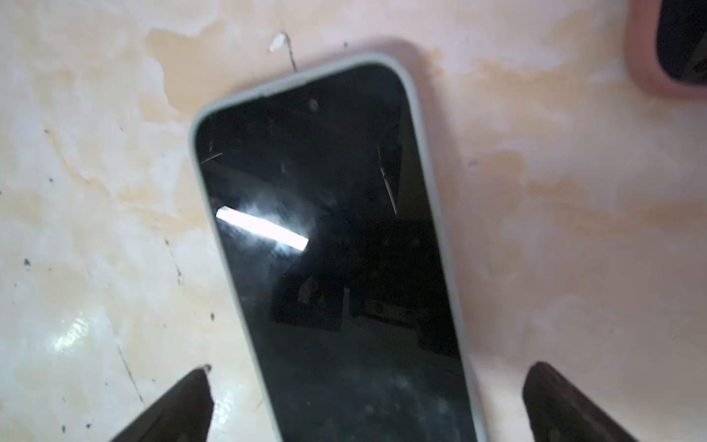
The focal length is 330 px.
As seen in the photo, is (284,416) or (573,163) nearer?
(573,163)

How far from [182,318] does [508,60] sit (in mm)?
147

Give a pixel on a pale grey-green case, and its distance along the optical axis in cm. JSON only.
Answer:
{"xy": [343, 272], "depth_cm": 10.8}

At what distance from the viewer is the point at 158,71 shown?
0.115 metres

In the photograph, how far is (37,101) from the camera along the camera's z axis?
130mm

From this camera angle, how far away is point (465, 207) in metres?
0.103

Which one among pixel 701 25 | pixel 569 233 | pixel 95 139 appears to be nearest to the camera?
pixel 701 25

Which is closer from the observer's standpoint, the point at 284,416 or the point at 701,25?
the point at 701,25

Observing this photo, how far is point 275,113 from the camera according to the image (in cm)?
9.9

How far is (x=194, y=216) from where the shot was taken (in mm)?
126

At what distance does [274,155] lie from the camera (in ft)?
0.338

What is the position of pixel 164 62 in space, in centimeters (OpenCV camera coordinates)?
(-6.5, -5.2, 11.4)

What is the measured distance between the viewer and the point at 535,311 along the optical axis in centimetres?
10.6

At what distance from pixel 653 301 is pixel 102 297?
0.201 metres

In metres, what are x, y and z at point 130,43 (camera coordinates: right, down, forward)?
(-0.078, -0.059, 0.115)

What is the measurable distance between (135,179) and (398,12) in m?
0.111

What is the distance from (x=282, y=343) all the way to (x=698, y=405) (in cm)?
13.3

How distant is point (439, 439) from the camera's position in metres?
0.115
